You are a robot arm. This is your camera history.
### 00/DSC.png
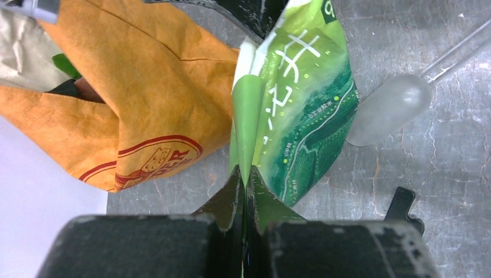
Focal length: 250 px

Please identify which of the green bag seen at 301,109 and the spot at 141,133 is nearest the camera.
green bag seen at 301,109
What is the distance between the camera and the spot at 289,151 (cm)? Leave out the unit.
21.7
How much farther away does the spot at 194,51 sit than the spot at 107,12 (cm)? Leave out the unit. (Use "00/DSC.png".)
10.7
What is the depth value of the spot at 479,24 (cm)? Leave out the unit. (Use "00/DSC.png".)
29.7
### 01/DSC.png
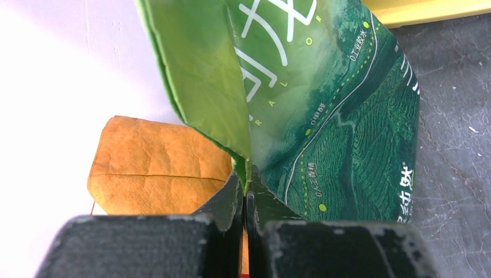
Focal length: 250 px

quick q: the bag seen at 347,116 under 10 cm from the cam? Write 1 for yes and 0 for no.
0
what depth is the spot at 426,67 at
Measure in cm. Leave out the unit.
25.1
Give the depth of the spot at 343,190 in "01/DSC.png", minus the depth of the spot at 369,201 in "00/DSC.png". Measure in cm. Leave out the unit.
-16.9
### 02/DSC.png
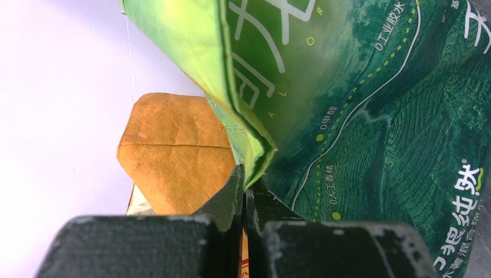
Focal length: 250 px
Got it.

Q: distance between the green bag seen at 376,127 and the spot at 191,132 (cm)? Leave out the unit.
20.2
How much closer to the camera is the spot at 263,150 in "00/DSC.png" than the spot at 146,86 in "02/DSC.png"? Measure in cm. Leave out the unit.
33.2
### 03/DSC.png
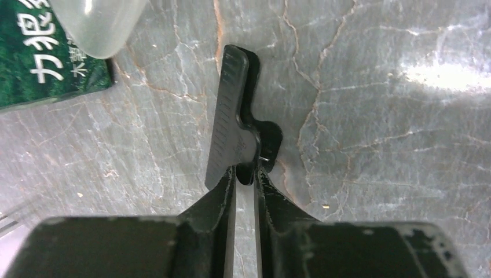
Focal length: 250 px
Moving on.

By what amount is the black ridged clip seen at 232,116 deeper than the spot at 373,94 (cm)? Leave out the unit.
2.2
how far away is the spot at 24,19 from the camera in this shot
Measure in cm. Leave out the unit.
12.7
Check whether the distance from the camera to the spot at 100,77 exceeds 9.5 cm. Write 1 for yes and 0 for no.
1
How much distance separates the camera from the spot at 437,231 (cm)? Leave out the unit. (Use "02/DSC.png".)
17.2
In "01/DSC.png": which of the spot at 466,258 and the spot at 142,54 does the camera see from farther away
spot at 142,54
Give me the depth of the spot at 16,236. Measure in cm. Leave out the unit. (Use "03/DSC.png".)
48.7
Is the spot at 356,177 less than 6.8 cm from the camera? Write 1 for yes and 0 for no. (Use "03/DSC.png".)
0
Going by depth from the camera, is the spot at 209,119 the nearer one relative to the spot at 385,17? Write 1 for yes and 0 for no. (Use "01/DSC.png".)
1
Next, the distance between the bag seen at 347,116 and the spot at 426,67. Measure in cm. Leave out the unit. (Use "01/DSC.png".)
13.5
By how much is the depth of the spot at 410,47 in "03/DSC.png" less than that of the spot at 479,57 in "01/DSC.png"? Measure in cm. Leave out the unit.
11.7
